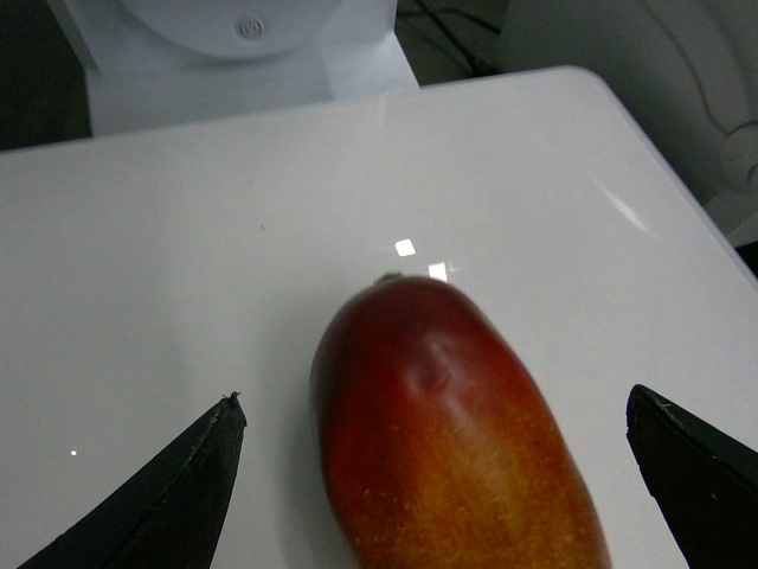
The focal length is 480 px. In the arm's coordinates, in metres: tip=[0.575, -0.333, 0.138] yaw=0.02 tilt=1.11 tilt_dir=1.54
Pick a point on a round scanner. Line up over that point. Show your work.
Round scanner: pixel (219, 29)
Going straight down, the gripper lands at: (429, 410)
Error right in the image ≈ -0.090 m
Error up in the image ≈ 0.211 m
Image right, in the arm's axes = (cos(yaw), sin(yaw)) = (cos(0.02), sin(0.02)) = (1.000, 0.020)
Image up, in the arm's axes = (-sin(yaw), cos(yaw)) = (-0.020, 1.000)
Move = error right · image right + error up · image up = -0.090 · (1.000, 0.020) + 0.211 · (-0.020, 1.000) = (-0.094, 0.209) m
Goal = tip + move = (0.575, -0.333) + (-0.094, 0.209) = (0.481, -0.124) m
Length of the move = √((-0.094)² + 0.209²) = 0.229 m
Lined up before moving (within 0.02 m)? 0.229 ≥ 0.02, so no
